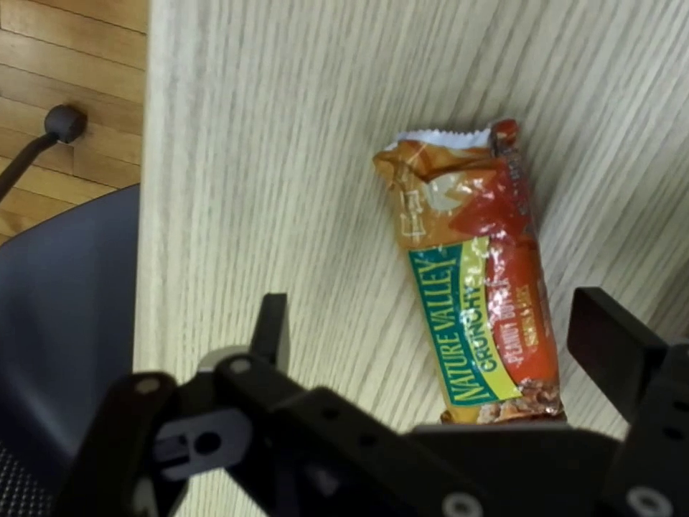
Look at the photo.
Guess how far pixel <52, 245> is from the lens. 55.1 cm.
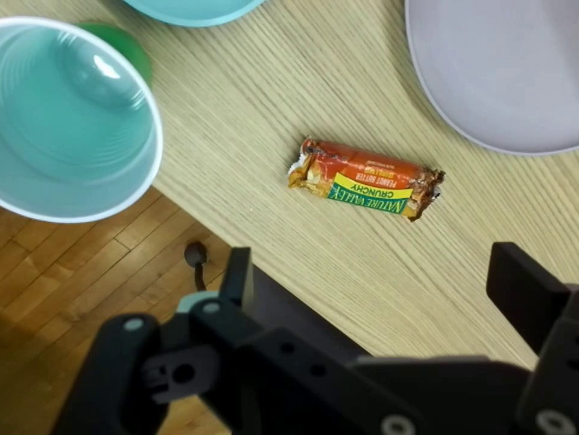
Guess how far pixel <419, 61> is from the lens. 31.3 cm.
